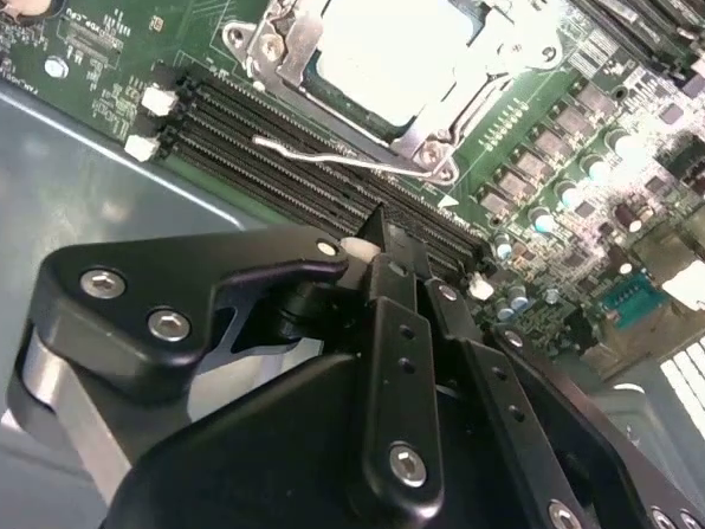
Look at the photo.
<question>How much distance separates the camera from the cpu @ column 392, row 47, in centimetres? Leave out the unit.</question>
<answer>15.7</answer>
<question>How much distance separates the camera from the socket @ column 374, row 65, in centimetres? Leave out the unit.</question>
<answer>16.1</answer>
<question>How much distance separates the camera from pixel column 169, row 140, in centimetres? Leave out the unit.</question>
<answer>17.7</answer>
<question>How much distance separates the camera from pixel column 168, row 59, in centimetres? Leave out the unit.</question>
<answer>17.1</answer>
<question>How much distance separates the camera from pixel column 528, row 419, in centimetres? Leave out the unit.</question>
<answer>8.4</answer>
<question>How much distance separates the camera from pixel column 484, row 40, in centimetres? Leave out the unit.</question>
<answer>15.5</answer>
